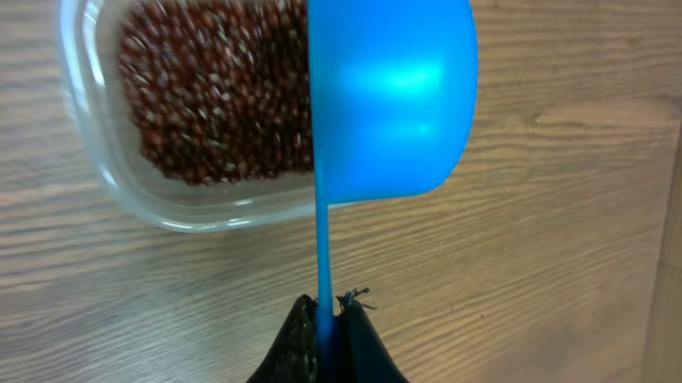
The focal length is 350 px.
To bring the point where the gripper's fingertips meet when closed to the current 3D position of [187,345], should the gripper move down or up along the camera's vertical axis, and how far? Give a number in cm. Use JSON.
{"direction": "down", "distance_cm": 6.8}

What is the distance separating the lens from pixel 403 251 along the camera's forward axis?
11.16 inches

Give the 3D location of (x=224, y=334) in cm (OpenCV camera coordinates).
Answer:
(-7.8, 9.9, 23.5)

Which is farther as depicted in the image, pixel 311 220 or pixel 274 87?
pixel 311 220

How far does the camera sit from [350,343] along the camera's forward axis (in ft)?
0.223

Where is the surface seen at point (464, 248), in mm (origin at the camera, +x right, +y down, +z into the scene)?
(114, 53, 311)

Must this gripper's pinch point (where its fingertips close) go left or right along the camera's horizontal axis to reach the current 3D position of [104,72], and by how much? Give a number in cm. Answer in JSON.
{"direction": "left", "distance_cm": 9.8}

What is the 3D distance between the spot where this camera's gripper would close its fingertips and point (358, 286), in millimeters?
183

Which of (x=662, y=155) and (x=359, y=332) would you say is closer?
(x=359, y=332)

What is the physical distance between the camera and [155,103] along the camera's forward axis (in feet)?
0.533

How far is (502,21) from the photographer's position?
0.902 feet

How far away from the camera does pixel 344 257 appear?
262 millimetres

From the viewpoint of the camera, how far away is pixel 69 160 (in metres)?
0.181

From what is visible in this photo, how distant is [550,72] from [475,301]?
223 millimetres

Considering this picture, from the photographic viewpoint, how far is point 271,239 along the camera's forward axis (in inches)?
9.25

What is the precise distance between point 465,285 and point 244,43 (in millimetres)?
276

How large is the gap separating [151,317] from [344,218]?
0.141 meters

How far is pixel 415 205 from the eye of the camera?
279 millimetres

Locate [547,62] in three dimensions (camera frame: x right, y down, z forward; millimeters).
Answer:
(186, -113, 304)

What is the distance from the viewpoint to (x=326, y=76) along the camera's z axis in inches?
3.28

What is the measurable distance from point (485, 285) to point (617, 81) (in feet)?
0.818

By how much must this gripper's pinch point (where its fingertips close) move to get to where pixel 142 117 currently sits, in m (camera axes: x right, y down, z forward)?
(-0.091, -0.069, 0.066)

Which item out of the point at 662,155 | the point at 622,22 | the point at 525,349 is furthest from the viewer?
the point at 662,155

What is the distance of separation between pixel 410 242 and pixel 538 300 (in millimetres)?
197

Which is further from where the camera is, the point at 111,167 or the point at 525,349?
the point at 525,349

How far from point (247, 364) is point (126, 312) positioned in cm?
9.1

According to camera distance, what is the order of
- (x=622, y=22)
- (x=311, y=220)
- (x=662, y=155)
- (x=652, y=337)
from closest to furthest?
(x=311, y=220)
(x=622, y=22)
(x=662, y=155)
(x=652, y=337)
